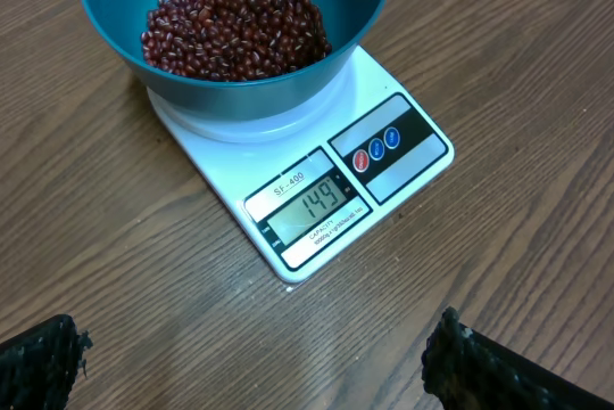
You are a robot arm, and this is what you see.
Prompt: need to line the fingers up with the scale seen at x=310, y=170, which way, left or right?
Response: From what I can see, right.

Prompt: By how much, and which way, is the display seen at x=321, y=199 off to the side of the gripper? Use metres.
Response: From here, 0.04 metres to the right.

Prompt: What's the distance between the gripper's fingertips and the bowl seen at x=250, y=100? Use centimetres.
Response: My estimate: 13 centimetres.

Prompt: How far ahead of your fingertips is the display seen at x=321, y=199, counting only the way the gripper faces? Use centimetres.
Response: Something like 15 centimetres.

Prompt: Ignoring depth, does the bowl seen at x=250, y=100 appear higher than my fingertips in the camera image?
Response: Yes.

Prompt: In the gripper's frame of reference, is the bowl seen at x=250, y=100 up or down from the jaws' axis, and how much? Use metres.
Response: You'd move 0.04 metres up.

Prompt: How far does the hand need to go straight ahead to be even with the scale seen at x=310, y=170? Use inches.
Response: Approximately 6 inches.

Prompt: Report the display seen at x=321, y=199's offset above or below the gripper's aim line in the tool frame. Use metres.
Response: Shift 0.03 metres down.

